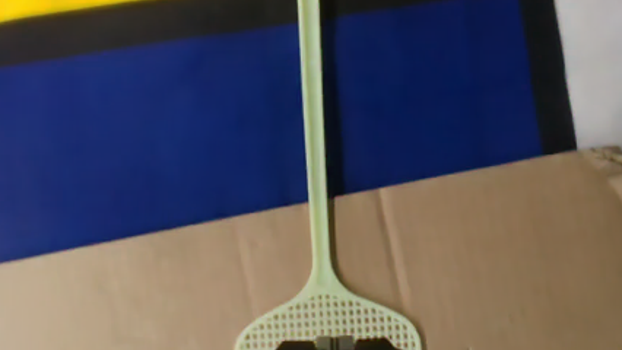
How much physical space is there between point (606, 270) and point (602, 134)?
7.7 cm

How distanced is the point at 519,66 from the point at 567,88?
3.0cm

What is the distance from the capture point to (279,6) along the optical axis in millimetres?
381

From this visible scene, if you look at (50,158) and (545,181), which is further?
(50,158)

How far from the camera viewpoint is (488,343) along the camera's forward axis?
0.371 meters

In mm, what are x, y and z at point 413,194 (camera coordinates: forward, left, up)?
(374, -59, -11)

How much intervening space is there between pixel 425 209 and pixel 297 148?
82 mm

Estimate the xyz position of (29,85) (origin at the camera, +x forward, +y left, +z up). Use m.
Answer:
(0.394, 0.163, 0.052)

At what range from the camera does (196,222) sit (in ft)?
1.272

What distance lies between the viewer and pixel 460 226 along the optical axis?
371 mm

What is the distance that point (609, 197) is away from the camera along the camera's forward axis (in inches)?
14.33

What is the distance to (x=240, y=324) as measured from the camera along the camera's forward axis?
0.383 m

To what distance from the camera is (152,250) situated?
0.388m

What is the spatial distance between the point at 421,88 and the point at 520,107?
0.189ft

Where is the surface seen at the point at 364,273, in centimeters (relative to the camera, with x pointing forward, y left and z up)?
(37.7, -3.1, -5.6)

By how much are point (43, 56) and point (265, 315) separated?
198 millimetres

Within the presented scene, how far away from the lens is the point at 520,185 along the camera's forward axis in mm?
368

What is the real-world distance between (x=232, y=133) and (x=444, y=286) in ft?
0.493

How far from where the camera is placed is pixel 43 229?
0.395 metres

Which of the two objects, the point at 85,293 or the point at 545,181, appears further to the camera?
the point at 85,293
